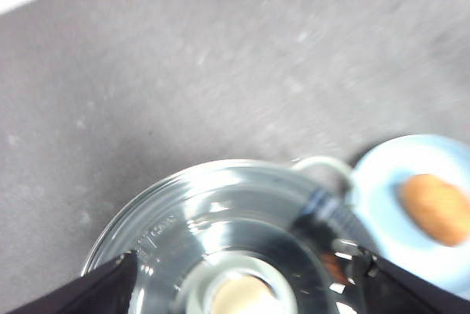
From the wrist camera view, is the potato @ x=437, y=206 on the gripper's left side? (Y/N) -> N.
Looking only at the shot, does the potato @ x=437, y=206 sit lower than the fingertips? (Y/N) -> N.
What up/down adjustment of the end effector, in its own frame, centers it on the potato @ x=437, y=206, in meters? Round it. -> 0.08 down
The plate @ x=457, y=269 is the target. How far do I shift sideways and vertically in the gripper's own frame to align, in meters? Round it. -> 0.25 right / 0.16 down
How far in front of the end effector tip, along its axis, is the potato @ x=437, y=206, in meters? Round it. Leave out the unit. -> 0.24
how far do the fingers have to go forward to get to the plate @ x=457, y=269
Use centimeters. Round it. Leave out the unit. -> 24
